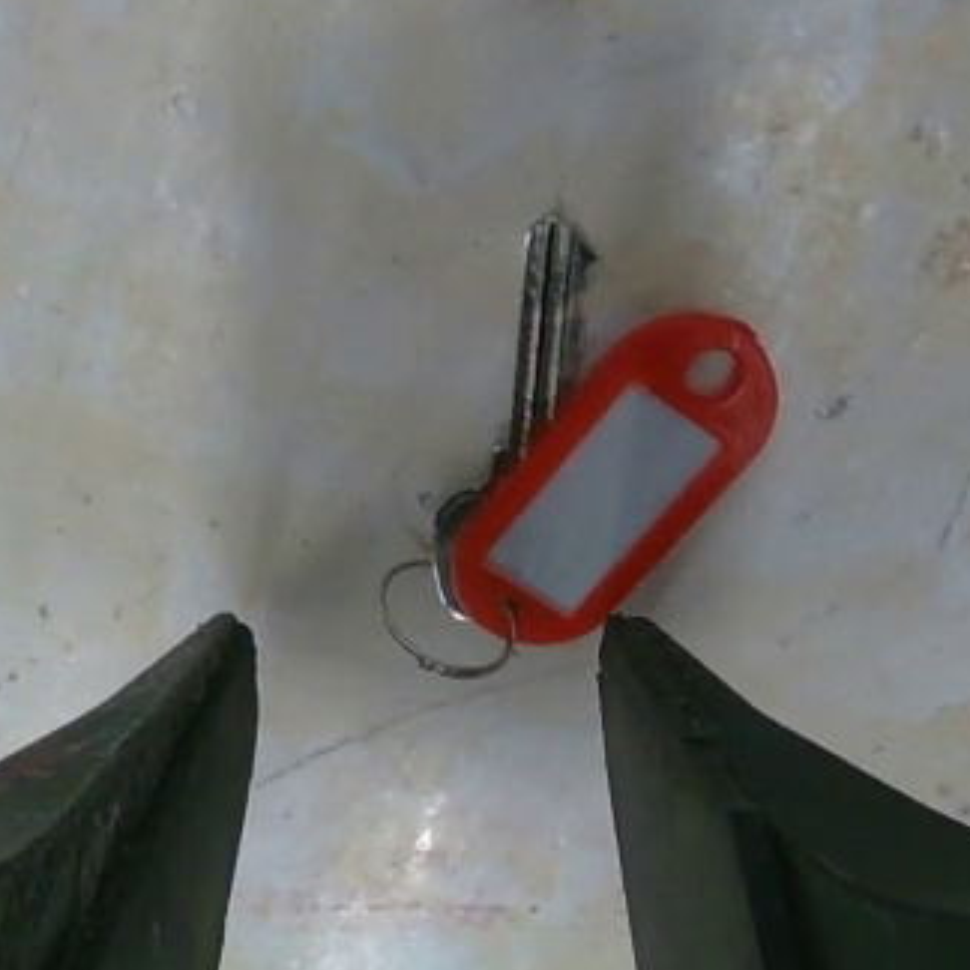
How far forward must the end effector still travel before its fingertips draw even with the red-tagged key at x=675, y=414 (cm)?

Close to 1.4 cm.

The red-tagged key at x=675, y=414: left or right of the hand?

Right, judging by the image.

